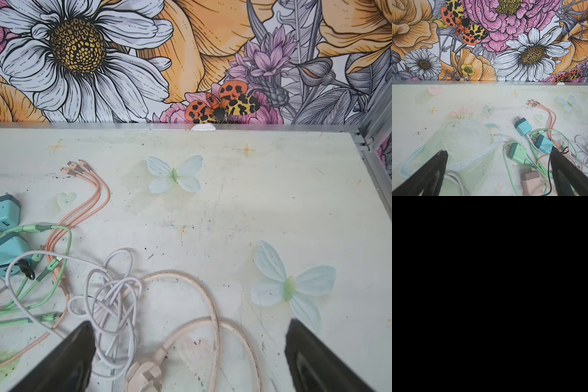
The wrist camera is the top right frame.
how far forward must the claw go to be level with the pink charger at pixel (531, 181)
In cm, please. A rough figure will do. 9 cm
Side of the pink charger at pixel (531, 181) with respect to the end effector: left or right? right
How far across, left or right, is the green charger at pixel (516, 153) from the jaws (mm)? right by 51 mm
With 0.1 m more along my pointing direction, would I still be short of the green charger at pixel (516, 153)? yes
